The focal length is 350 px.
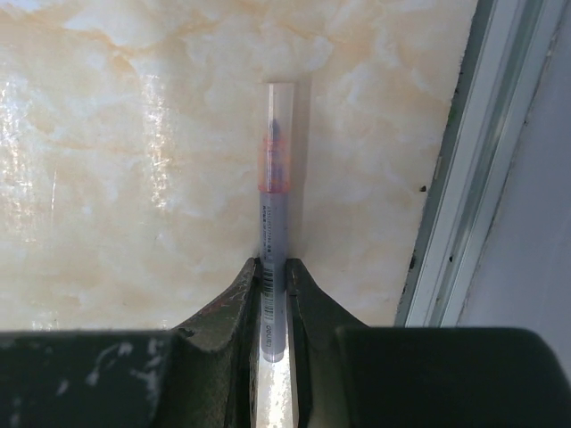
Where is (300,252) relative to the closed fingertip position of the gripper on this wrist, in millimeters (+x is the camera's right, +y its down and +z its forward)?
(10, -5, 2)

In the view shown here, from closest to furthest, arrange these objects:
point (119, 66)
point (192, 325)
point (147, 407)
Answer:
1. point (147, 407)
2. point (192, 325)
3. point (119, 66)

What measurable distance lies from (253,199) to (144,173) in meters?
0.04

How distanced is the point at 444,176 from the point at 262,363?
12.1 centimetres

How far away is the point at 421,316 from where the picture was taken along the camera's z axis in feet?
0.59

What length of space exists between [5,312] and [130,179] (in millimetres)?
91

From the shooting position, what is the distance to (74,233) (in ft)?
0.47

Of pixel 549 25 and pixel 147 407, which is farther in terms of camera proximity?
pixel 549 25

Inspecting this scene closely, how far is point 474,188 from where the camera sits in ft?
0.51

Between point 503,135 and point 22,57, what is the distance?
18.8 centimetres

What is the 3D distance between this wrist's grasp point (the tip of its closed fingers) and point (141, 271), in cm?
5.9

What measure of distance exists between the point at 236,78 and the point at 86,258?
99 mm

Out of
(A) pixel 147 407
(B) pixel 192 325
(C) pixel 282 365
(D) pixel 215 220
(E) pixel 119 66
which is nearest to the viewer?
(A) pixel 147 407

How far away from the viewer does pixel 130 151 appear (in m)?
0.13

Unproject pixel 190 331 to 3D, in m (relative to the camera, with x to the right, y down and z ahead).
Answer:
(-0.020, 0.025, 0.075)

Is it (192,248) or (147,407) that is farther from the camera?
(192,248)

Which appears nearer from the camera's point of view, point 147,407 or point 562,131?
point 147,407

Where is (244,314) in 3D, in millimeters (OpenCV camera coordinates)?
(-10, 25, 90)

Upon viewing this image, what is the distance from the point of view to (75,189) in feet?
0.45

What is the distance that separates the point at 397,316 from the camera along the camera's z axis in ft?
0.55

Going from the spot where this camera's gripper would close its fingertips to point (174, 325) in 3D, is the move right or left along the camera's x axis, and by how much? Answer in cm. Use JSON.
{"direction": "left", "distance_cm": 4.8}

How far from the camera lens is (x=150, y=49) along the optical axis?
0.12 m

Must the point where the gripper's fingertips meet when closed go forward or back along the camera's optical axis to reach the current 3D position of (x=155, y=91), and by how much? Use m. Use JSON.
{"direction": "back", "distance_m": 0.023}

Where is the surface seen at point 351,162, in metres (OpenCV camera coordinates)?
(0.026, -0.021, 0.138)

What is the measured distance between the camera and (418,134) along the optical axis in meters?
0.14

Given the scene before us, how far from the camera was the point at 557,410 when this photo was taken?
3.0 centimetres

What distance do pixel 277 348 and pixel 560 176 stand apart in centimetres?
14.0
